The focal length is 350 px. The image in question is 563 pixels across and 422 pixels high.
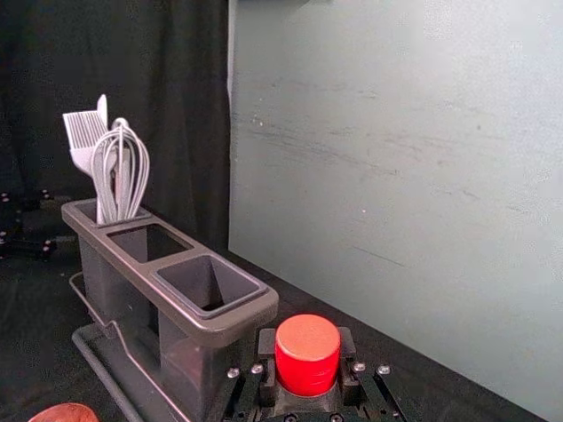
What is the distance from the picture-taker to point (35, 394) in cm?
31.9

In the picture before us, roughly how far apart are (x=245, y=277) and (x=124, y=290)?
15.4 centimetres

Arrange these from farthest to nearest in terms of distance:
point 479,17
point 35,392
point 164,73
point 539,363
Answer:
point 164,73 > point 539,363 > point 479,17 > point 35,392

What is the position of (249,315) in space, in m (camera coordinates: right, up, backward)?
(-0.019, -0.061, -0.203)

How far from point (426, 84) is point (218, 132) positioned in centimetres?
53.8

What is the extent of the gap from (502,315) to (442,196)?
9.59 inches

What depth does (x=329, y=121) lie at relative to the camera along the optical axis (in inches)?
30.48

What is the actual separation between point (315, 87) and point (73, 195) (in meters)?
0.605

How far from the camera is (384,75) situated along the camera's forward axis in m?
0.676

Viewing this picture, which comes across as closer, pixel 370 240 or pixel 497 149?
pixel 497 149

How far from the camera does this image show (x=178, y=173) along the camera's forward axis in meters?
0.982

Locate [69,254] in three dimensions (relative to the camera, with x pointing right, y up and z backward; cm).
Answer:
(-33.4, -6.9, -54.7)

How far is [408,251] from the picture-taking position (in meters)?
0.727

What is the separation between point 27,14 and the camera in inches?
26.34

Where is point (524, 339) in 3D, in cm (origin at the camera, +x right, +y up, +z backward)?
(43.8, -23.2, -62.4)

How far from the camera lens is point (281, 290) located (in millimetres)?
524

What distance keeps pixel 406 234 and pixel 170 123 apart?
641mm

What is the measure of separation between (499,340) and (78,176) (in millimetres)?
976

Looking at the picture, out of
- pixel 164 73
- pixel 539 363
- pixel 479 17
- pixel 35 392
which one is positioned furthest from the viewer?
pixel 164 73

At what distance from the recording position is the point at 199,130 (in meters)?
0.941

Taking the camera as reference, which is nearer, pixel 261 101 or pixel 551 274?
pixel 551 274

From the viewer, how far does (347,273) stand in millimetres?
837

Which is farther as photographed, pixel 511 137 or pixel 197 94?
pixel 197 94
